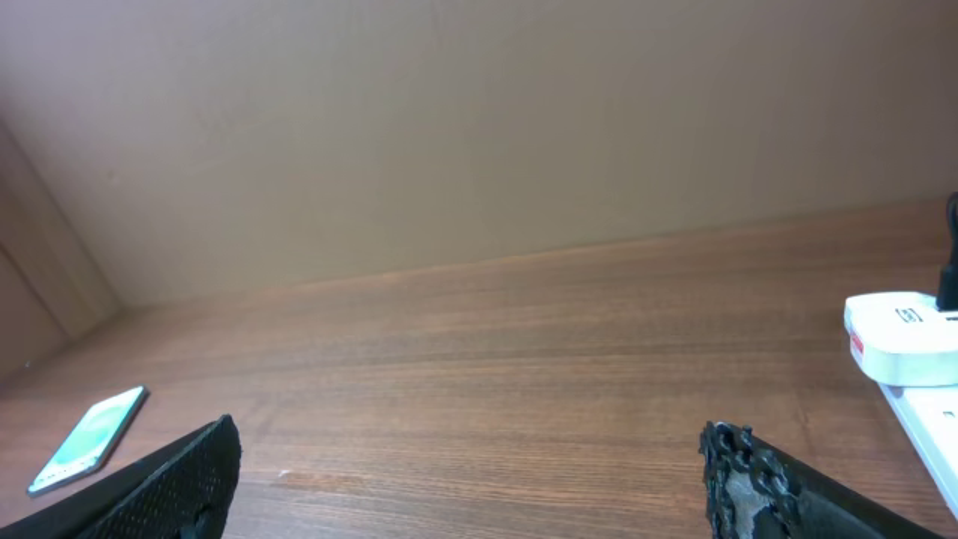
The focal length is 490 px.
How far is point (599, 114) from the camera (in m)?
0.546
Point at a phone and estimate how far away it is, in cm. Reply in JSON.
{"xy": [81, 455], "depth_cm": 49.2}
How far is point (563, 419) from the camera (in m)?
0.358
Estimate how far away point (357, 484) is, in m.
0.357
